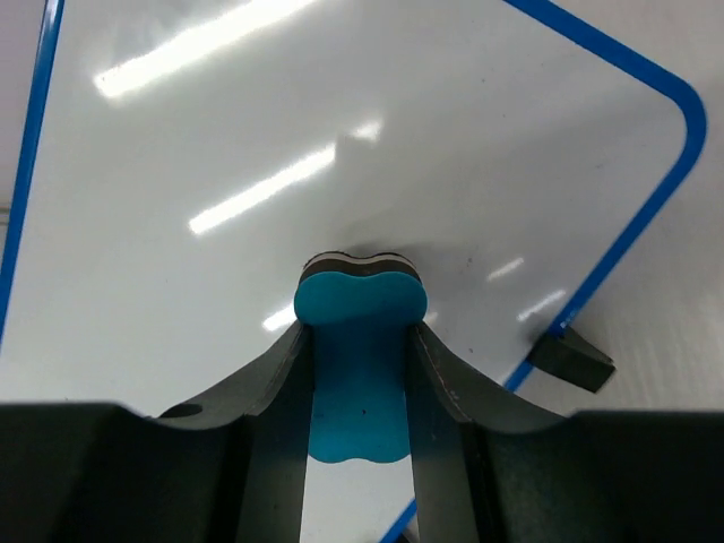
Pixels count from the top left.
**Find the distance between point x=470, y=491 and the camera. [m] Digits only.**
0.064

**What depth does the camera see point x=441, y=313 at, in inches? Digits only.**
7.0

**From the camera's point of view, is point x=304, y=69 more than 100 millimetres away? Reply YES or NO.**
YES

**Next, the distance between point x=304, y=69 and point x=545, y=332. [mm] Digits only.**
132

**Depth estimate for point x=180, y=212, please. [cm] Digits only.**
17.3

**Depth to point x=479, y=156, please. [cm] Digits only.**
15.5

